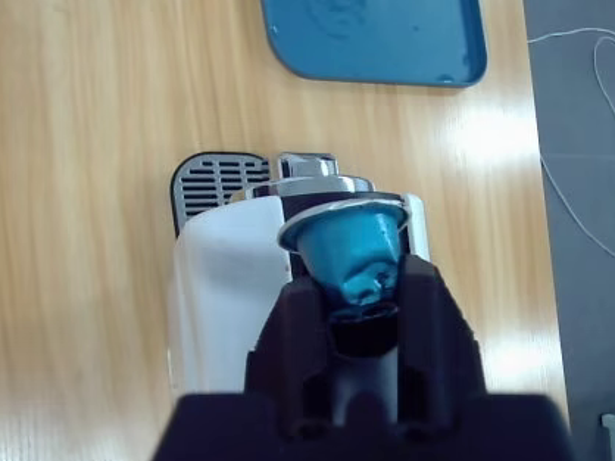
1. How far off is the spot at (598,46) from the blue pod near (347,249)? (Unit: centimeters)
210.1
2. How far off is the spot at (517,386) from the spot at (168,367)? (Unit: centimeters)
35.6
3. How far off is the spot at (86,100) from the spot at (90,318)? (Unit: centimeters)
15.3
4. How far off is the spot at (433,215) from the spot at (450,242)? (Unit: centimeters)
3.3
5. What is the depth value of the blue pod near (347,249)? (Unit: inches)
4.3
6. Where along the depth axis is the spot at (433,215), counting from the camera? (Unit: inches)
17.1
